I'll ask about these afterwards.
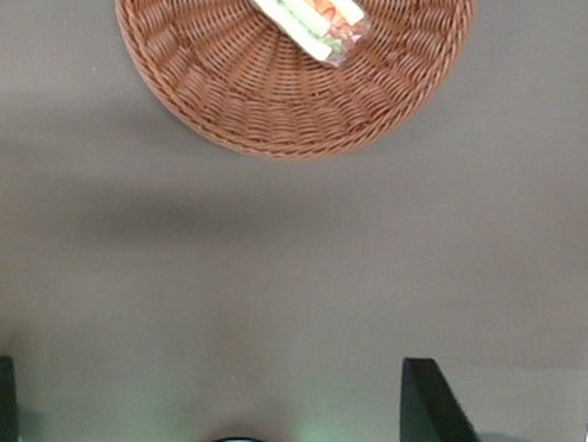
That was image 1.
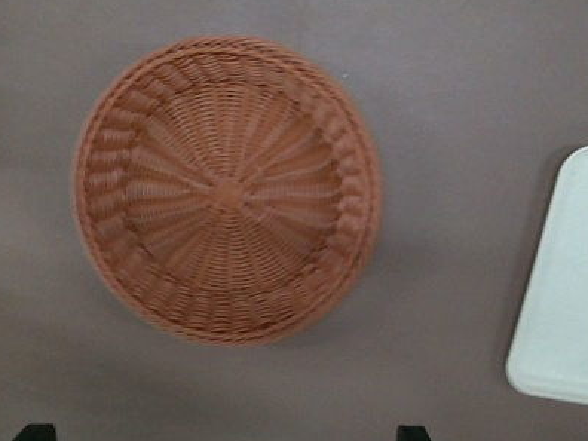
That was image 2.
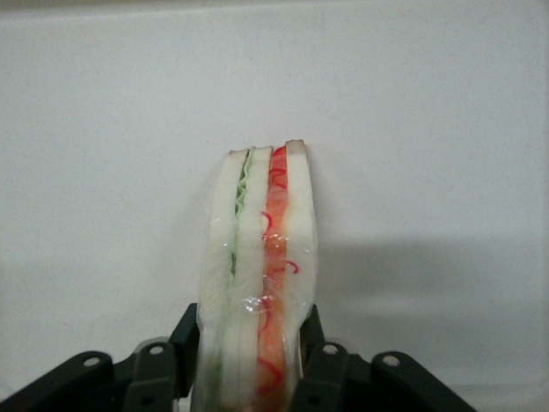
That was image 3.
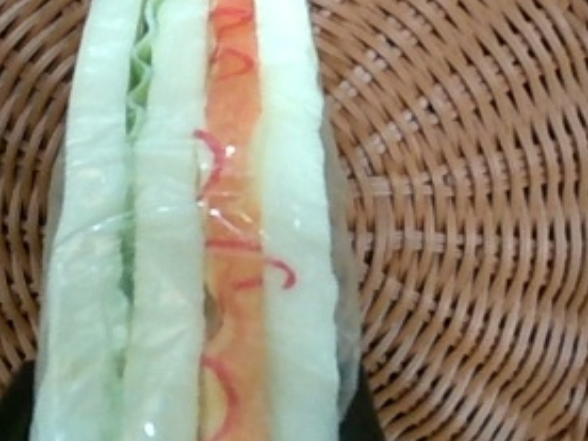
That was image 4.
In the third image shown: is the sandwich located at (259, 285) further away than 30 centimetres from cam No
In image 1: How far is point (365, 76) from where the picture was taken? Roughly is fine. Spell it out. Fifty-eight centimetres
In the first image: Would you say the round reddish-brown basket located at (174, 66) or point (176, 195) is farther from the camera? Point (176, 195)
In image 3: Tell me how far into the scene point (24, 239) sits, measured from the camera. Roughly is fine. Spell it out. Twenty-two centimetres
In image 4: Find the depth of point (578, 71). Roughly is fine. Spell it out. Twenty-one centimetres
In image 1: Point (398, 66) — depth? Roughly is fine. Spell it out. Fifty-seven centimetres
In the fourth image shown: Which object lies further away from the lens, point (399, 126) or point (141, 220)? Point (399, 126)
